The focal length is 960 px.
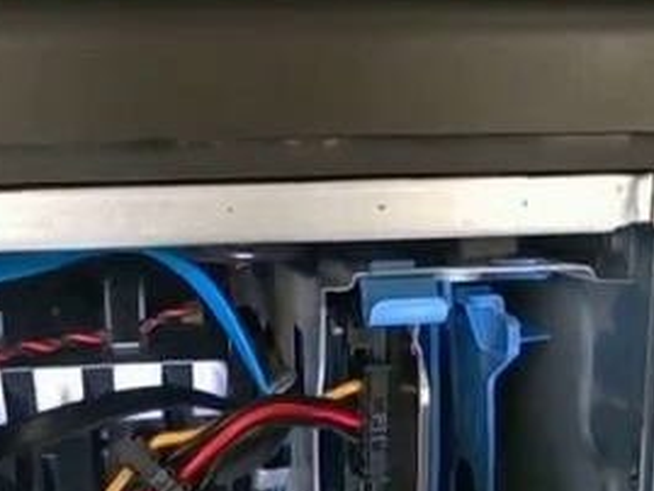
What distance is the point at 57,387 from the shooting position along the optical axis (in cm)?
23.9

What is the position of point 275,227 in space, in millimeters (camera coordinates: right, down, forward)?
(-10, -3, 178)

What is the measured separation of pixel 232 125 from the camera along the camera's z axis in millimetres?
174

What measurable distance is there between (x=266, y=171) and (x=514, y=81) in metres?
0.049

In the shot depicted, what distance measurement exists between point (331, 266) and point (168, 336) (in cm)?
5.7

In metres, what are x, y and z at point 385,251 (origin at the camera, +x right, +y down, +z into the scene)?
(0.012, 0.002, 0.206)

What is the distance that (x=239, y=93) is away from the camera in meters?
0.174

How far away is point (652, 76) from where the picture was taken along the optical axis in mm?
189

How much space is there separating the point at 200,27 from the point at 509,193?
0.212ft

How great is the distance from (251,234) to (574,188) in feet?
0.206

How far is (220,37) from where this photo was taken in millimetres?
174

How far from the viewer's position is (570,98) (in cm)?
18.6

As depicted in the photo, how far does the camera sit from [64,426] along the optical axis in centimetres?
23.1

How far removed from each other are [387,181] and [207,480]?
0.064 m

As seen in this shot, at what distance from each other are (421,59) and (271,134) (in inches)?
1.21

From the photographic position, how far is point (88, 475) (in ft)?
0.814

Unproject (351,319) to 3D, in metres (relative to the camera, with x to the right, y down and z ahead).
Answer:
(0.005, 0.016, 0.200)

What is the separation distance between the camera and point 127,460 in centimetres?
16.0
